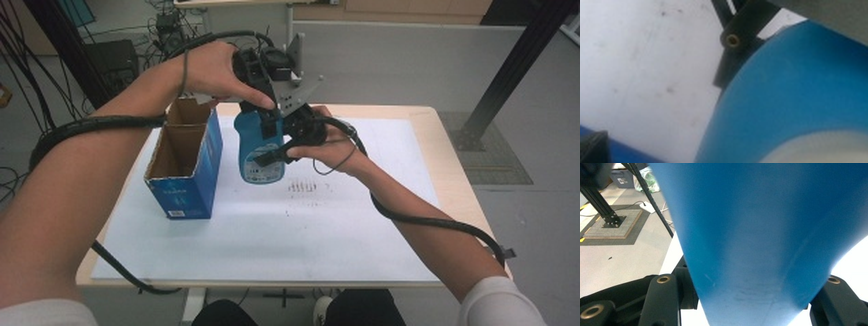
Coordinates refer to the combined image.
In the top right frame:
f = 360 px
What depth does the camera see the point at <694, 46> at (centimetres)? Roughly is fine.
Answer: Approximately 37 cm
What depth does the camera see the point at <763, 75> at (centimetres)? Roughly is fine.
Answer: Approximately 8 cm
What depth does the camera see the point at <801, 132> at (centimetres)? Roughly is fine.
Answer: Approximately 7 cm
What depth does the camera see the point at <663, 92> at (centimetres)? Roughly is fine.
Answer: Approximately 38 cm
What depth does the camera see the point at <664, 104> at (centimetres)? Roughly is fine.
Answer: Approximately 38 cm
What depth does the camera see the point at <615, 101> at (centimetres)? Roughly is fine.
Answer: Approximately 38 cm
